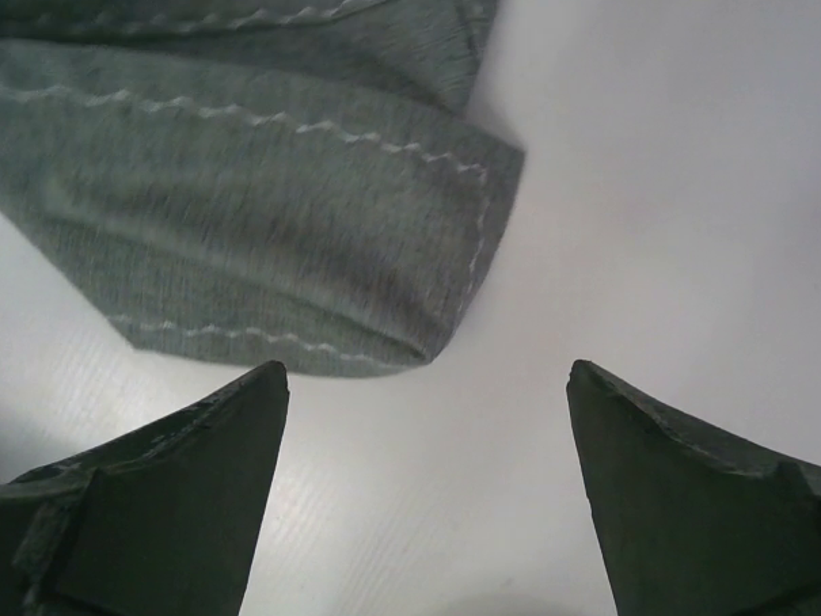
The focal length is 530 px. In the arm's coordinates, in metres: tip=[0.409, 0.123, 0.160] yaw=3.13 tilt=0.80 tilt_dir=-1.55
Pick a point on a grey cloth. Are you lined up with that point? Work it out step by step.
Grey cloth: at (246, 164)
Where the gripper would land if lowered straight down: (434, 317)
Offset right in the picture ≈ -0.100 m
Offset up in the picture ≈ 0.081 m
Picture right, in the arm's axes = (cos(yaw), sin(yaw)) = (cos(3.13), sin(3.13)) = (-1.000, 0.012)
Picture up, in the arm's axes = (-sin(yaw), cos(yaw)) = (-0.012, -1.000)
Move = offset right × picture right + offset up × picture up = -0.100 × (-1.000, 0.012) + 0.081 × (-0.012, -1.000) = (0.099, -0.082) m
Goal = tip + move = (0.409, 0.123) + (0.099, -0.082) = (0.508, 0.041) m
Distance to move = √(0.099² + (-0.082)²) = 0.129 m
Lined up (within 0.02 m)? 0.129 ≥ 0.02, so no
